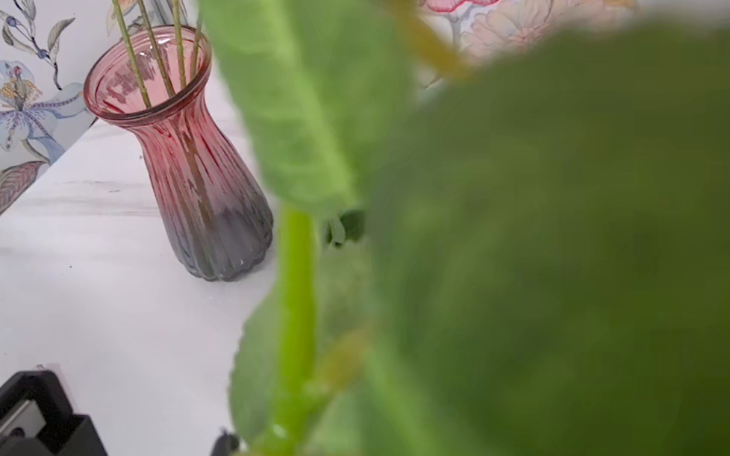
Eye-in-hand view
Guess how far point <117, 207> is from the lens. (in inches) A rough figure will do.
22in, roughly.
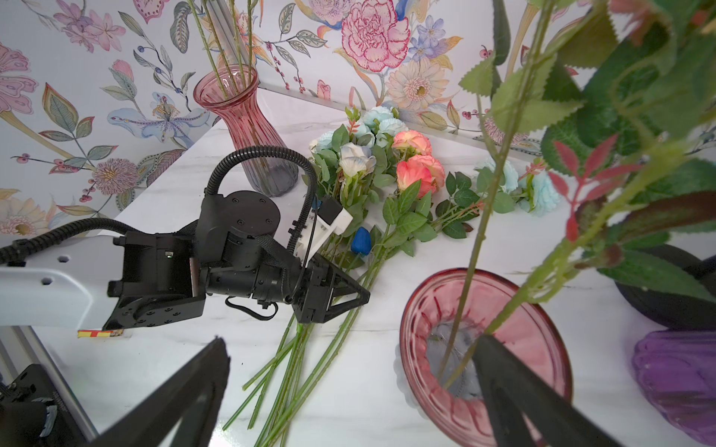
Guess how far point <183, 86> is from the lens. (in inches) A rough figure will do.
27in, roughly.
